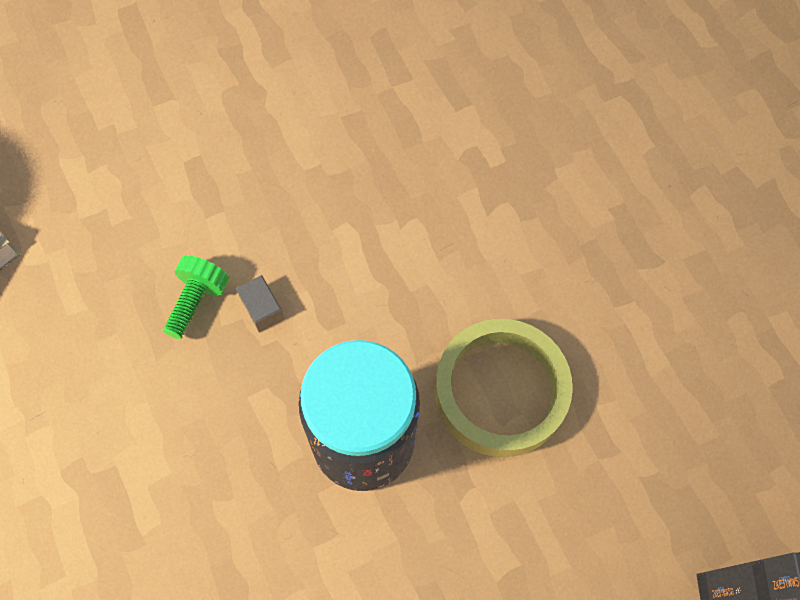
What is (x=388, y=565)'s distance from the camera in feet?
1.907

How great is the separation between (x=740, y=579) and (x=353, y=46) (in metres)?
0.512

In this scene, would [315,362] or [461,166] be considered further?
[461,166]

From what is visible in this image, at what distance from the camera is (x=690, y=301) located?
65.7cm

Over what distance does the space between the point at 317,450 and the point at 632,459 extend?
237mm

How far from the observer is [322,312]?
649mm

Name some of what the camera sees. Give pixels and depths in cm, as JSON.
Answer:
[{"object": "block", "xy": [260, 303], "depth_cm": 62.7}, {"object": "jar", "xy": [360, 414], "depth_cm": 49.1}]

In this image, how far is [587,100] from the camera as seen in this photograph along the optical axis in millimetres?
724

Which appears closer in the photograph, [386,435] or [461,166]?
[386,435]

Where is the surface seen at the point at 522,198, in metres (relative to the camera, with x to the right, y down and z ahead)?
(0.099, -0.082, 0.688)

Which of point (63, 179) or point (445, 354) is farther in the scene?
point (63, 179)

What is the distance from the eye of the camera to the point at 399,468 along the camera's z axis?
0.571 metres

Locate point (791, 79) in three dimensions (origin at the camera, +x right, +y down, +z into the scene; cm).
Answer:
(33.7, -19.0, 73.6)

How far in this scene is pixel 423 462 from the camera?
60.8 cm

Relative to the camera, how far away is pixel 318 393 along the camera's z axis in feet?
1.625

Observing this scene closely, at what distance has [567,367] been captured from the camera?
611mm

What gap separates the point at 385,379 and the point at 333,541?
0.500 ft

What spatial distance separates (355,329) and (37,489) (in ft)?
0.820
